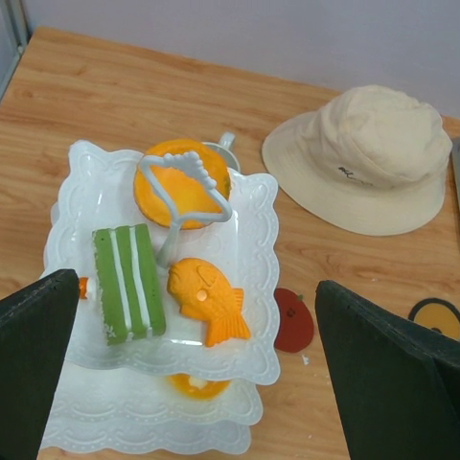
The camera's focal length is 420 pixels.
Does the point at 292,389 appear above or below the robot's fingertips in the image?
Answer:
Below
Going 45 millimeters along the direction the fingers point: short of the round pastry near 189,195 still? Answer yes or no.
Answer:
Yes
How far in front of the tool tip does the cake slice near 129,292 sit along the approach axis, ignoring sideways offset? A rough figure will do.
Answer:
~4 centimeters
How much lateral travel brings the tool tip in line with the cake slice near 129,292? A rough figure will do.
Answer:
Left by 4 centimeters
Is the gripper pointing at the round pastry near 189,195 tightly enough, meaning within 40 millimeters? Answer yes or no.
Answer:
No
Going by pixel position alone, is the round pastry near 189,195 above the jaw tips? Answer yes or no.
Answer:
Yes
